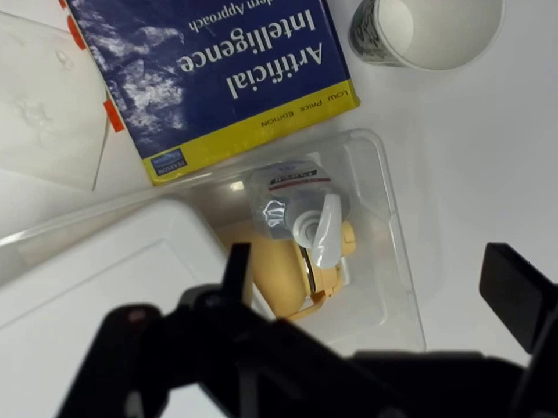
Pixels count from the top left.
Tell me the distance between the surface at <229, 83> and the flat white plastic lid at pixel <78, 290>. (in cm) ~18.7 cm
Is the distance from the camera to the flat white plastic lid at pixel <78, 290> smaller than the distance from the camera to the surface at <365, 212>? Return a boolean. True
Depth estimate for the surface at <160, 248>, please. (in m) ~0.274 m
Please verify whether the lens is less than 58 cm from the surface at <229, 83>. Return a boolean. True
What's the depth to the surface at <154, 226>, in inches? ~10.6 in
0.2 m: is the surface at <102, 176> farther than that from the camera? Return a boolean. True
